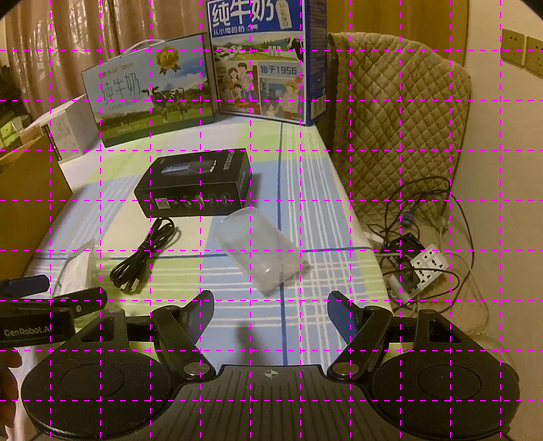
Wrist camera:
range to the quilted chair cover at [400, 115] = 20.0 inches
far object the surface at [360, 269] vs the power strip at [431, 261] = The power strip at [431, 261]
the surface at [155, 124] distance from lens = 18.3 inches
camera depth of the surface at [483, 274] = 20.1 inches
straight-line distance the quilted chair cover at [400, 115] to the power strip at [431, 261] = 14.0 inches
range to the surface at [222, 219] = 11.0 inches
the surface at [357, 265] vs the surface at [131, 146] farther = The surface at [131, 146]
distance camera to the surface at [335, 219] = 10.6 inches
